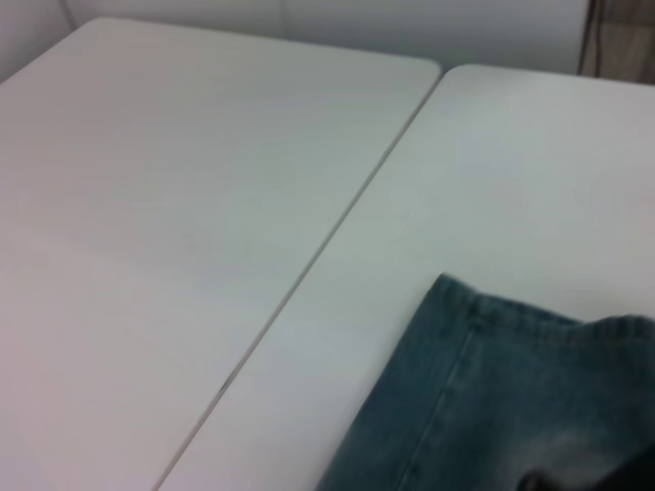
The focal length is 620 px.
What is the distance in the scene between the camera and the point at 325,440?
1.465 feet

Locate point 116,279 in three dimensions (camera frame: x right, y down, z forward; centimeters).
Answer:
(-19.3, 2.9, 59.3)

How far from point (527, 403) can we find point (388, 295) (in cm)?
14.3

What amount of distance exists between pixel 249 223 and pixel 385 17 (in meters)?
0.35

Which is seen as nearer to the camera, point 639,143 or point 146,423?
point 146,423

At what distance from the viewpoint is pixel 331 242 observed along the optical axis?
1.907ft

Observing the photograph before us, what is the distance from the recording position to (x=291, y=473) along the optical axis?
0.43 meters

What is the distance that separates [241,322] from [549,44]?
483mm

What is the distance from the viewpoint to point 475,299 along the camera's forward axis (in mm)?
502

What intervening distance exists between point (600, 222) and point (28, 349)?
510 mm

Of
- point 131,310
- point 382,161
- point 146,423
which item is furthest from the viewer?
point 382,161

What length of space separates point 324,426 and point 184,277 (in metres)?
0.21

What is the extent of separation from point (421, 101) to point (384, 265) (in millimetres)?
249

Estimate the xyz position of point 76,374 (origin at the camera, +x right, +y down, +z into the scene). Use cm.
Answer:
(-20.3, 10.5, 52.3)

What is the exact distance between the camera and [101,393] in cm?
50.7

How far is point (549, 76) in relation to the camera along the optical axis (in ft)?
2.30

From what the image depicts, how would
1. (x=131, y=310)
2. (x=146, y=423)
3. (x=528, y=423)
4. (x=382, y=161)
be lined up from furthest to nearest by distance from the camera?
(x=382, y=161), (x=131, y=310), (x=146, y=423), (x=528, y=423)

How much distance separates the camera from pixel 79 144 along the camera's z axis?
76.3cm

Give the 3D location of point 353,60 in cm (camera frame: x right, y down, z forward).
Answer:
(4.2, -23.9, 79.5)

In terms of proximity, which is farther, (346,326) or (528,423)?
(346,326)

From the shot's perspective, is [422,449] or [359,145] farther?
[359,145]

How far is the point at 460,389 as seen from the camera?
45.2 cm

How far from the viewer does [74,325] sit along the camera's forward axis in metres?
0.56
